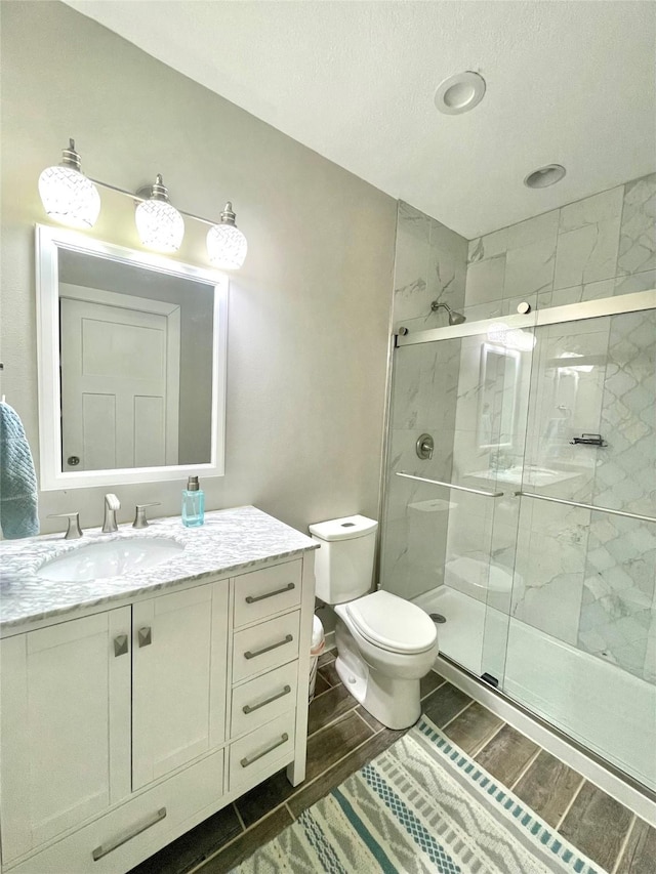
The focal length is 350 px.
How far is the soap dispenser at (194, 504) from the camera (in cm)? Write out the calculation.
Edge pixels: (193, 476), (193, 527)
Actual size ≈ 19.3 cm
Size in pixels = 527 - 476 = 51 px
Depth = focal length * actual size / size in pixels = 350 * 19.3 / 51 = 132.5 cm
